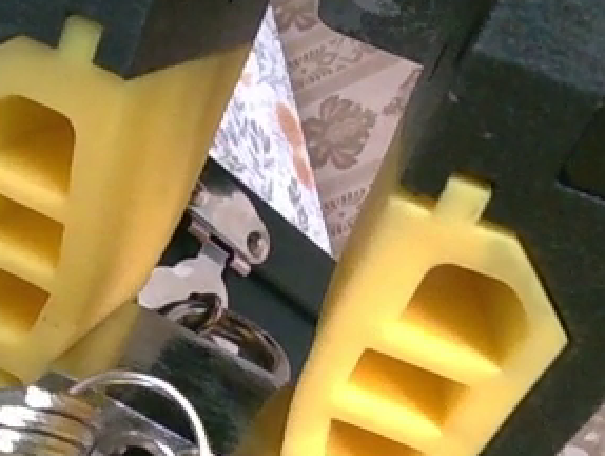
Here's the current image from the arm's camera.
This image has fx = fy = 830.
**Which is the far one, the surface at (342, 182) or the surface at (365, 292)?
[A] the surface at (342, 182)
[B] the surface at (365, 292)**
[A]

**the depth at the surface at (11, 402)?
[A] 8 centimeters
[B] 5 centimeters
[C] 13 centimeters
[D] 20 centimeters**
[A]

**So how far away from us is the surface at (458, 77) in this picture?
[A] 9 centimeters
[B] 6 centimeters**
[B]

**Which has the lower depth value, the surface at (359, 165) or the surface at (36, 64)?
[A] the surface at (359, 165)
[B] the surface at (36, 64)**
[B]

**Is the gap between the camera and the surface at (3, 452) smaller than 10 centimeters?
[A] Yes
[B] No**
[A]

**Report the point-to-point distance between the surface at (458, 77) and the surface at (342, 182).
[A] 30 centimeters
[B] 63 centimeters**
[B]

